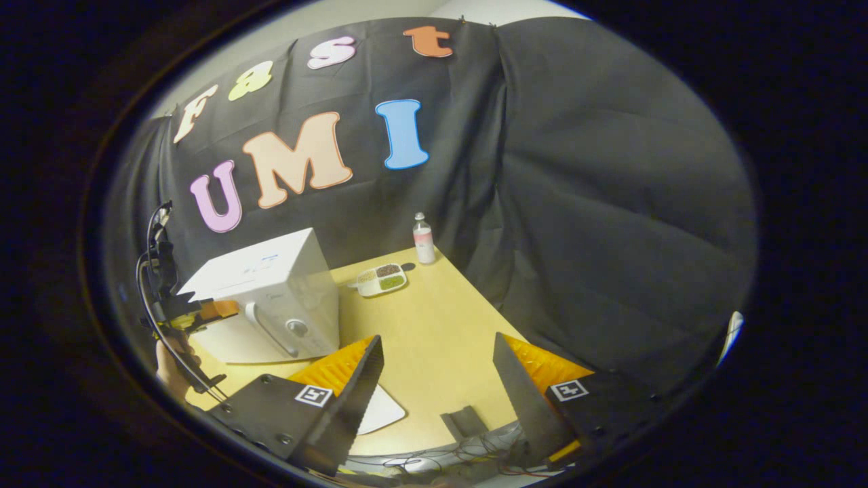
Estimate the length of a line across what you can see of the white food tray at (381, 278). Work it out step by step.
Real size ~ 17.1 cm
Edges: (355, 287), (405, 273)
Size in the image = sqrt((405 - 355)**2 + (287 - 273)**2) = 52 px
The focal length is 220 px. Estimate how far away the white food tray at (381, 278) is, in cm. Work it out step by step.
Depth = focal length * real size / size in the image = 220 * 17.1 / 52 = 72.3 cm
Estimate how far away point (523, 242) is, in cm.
88.6
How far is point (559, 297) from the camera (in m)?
0.732
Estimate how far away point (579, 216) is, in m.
0.586
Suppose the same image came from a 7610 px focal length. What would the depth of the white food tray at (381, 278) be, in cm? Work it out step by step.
Depth = focal length * real size / size in the image = 7610 * 17.1 / 52 = 2502.5 cm
